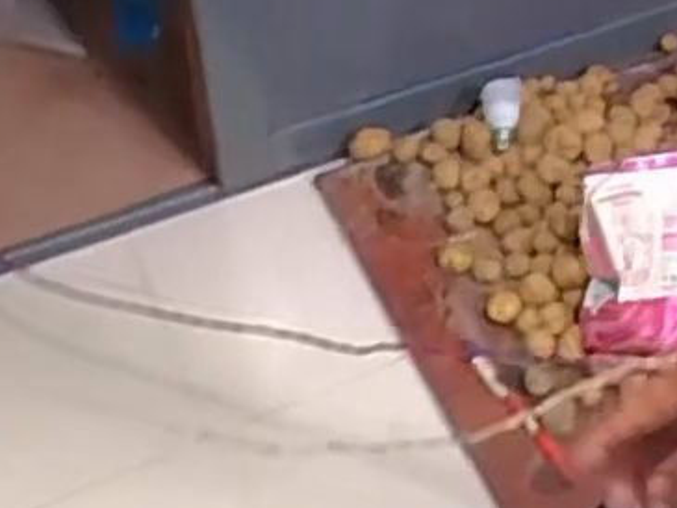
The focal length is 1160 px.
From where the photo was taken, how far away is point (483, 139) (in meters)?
1.583

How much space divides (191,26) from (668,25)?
69.1 cm

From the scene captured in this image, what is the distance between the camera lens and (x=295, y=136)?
5.337ft

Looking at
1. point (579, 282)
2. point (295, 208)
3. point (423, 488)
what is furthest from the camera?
point (295, 208)

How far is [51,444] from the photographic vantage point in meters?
1.402

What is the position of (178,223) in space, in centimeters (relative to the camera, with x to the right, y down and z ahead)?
(-20.1, -4.1, 154.1)

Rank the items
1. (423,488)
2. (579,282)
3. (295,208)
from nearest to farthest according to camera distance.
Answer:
(423,488) < (579,282) < (295,208)

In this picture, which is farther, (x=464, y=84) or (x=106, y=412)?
(x=464, y=84)

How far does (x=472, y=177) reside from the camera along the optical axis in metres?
1.565

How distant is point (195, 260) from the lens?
153.3 centimetres

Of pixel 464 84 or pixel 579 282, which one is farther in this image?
pixel 464 84

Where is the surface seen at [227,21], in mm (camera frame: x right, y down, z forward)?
(-143, -307, 1549)

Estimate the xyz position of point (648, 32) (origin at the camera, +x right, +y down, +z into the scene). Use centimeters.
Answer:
(45.9, -32.9, 167.0)

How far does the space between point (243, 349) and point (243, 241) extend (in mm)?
200

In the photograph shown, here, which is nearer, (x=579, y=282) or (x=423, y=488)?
(x=423, y=488)

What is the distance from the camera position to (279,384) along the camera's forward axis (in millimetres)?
1398

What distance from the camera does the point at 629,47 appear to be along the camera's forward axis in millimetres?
1682

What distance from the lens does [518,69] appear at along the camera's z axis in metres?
1.664

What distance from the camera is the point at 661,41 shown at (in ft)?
5.544

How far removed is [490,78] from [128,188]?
52.5 centimetres

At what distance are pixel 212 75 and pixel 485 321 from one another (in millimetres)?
504

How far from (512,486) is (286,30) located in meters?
0.704

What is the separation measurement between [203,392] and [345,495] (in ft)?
0.737
